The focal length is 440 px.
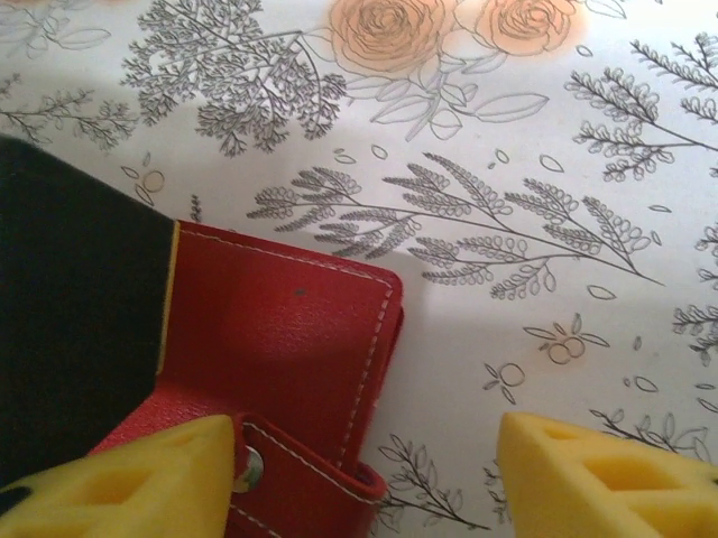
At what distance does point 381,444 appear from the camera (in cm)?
11.0

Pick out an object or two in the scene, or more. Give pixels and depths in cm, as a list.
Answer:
- dark card (68,325): 6.6 cm

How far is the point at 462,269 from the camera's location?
11.6cm

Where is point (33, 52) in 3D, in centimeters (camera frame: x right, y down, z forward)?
(-12.1, -8.0, 15.9)

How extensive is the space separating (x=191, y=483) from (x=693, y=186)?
0.134m

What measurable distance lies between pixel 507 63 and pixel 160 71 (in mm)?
113

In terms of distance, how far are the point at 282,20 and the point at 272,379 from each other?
0.116 m

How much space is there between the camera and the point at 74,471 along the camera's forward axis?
0.225 ft

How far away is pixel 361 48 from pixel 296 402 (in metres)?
0.108

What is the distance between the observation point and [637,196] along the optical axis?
114 mm

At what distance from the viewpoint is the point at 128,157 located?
0.142 metres

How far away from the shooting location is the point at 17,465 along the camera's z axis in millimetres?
65

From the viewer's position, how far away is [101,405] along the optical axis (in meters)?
0.077

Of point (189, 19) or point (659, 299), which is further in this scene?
point (189, 19)

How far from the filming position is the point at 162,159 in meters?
0.139

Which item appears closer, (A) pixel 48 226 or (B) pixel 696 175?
(A) pixel 48 226

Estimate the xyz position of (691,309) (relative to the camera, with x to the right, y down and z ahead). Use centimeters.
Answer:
(8.0, 1.0, 10.5)
